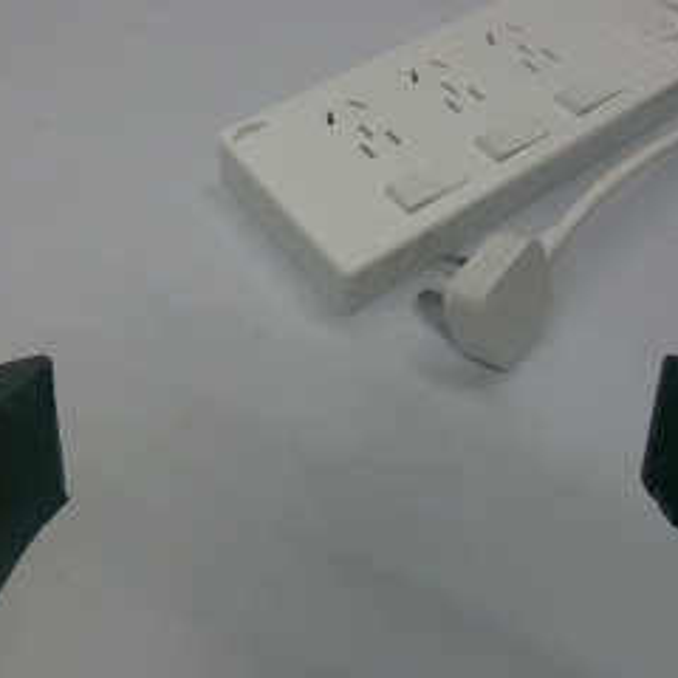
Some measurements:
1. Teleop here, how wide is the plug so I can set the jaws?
About 0.040 m
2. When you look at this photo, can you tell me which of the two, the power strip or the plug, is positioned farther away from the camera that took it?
The power strip
